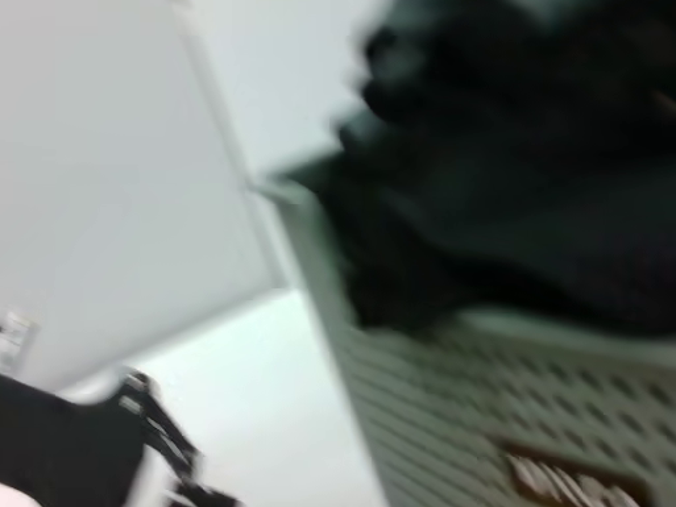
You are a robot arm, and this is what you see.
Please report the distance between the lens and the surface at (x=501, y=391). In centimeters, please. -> 25.0 centimeters.
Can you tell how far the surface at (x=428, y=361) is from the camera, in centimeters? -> 27.8 centimeters.
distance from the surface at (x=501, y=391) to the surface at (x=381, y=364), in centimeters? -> 7.0 centimeters.
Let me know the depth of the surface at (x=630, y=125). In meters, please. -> 0.241 meters.
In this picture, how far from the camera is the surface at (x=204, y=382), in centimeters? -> 69.4 centimeters.
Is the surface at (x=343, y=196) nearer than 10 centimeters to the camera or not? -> No.
